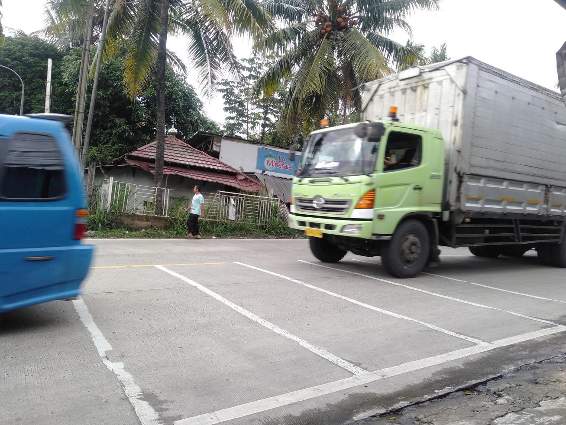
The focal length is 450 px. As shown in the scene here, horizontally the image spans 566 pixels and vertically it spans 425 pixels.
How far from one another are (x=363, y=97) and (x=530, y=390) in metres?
7.57

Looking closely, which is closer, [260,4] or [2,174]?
[2,174]

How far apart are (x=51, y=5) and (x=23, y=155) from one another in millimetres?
11466

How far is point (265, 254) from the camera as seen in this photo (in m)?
10.9

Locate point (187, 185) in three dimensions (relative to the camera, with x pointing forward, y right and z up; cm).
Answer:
(1927, -406, 115)

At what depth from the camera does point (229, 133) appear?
33688 mm

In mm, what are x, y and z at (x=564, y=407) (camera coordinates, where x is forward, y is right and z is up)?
(3430, 2129, -1467)

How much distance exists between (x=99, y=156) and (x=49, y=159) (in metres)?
19.0

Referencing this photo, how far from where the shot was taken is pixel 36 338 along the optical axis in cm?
418

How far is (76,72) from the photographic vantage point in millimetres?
22375

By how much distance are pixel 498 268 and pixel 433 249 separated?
10.7 feet

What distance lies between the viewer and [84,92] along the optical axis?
12.5 meters

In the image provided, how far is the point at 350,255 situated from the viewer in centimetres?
1152

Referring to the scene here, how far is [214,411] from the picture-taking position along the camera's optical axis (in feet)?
10.1

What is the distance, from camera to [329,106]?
1819cm

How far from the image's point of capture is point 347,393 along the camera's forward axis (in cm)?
346

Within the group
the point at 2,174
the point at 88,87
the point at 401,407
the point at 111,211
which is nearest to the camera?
the point at 401,407

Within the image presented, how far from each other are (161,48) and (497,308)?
12.2 meters

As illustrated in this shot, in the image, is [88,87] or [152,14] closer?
[152,14]

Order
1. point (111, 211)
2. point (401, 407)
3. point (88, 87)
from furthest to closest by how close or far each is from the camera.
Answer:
point (88, 87) → point (111, 211) → point (401, 407)

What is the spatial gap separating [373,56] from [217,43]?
17.8 feet

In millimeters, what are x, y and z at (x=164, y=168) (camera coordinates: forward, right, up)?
(17875, -4671, 1713)

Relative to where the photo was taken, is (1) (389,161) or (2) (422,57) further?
(2) (422,57)
